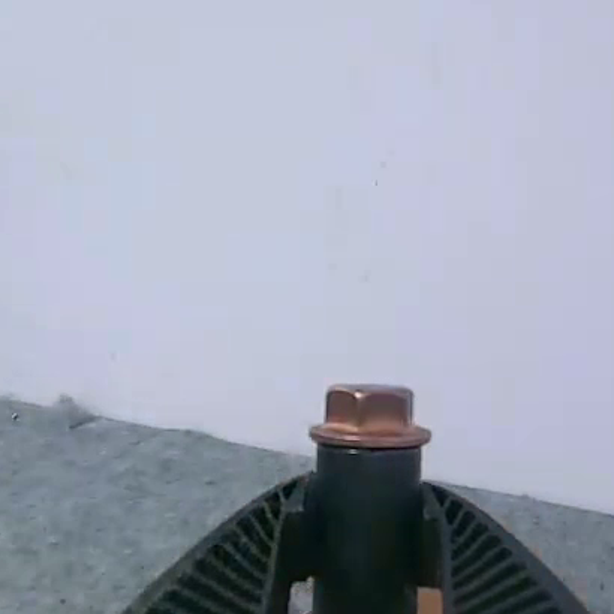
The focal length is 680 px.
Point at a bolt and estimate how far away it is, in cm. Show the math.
Pixel: (367, 414)
Opposite edges: (370, 385), (370, 448)
Span in the image = 448 − 385 = 63 px
Real span ≈ 1.0 cm
Depth = focal length × real span ÷ span in the image = 680 × 1.0 ÷ 63 = 10.8 cm
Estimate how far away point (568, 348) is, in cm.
40.2
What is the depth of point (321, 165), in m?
0.41
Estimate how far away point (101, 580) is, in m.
0.36
